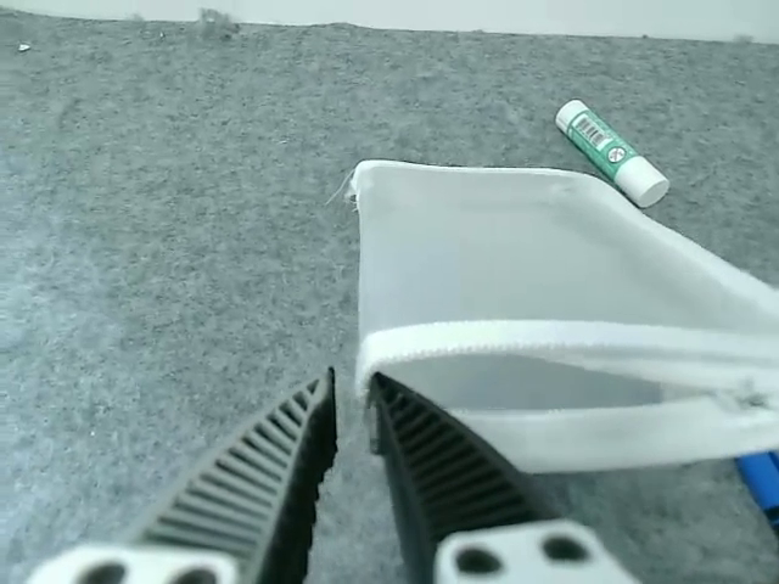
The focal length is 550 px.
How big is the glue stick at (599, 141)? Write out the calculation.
True size ≈ 9.5 cm
Opposite edges: (563, 106), (659, 199)
Apparent size = √((659 − 563)² + (199 − 106)²) = 134 px
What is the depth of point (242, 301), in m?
0.30
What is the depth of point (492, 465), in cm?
9.2
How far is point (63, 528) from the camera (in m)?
0.23
